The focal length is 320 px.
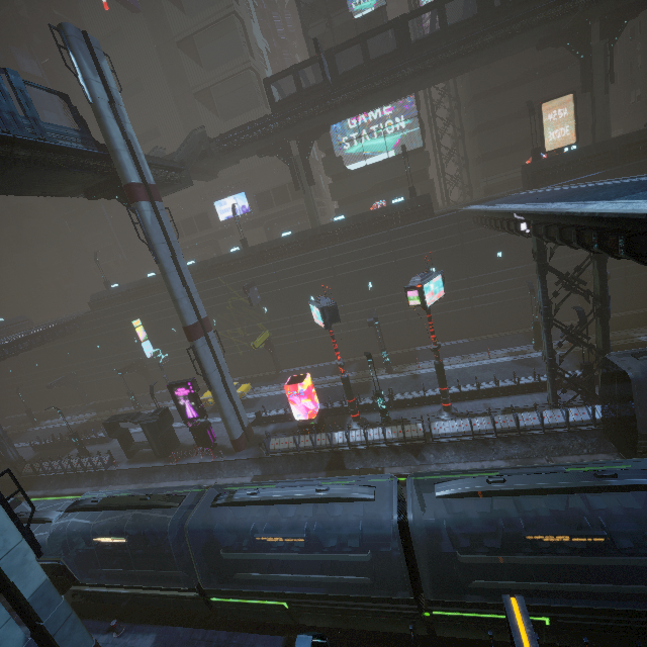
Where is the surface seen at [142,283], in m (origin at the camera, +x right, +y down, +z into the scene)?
(-21.54, -4.74, 38.41)

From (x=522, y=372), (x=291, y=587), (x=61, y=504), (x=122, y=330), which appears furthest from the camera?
(x=122, y=330)

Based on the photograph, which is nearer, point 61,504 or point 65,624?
point 65,624

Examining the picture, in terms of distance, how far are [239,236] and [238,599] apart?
44.6m

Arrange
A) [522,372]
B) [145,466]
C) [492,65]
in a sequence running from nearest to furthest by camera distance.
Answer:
[522,372] → [145,466] → [492,65]

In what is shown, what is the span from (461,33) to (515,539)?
32.6 metres

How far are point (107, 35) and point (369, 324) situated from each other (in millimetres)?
53429

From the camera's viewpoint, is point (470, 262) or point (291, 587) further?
point (470, 262)

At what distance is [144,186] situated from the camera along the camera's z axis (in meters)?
19.7

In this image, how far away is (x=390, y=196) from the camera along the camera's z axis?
38594 millimetres

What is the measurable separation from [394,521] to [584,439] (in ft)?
45.0

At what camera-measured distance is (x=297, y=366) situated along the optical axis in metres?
36.9

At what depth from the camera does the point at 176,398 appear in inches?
969

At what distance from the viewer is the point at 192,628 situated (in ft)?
43.4

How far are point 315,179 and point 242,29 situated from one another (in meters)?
20.2

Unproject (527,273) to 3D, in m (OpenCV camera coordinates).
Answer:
(17.97, -4.41, 28.53)

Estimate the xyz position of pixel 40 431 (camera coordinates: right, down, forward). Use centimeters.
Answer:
(-3524, 1343, 4034)

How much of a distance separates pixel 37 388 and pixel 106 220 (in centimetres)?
2745

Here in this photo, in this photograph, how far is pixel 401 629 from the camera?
11000 mm

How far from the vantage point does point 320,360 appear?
36.0 metres

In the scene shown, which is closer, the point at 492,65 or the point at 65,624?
the point at 65,624

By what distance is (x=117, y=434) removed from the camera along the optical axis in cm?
2728

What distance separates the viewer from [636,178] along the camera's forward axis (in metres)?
13.1
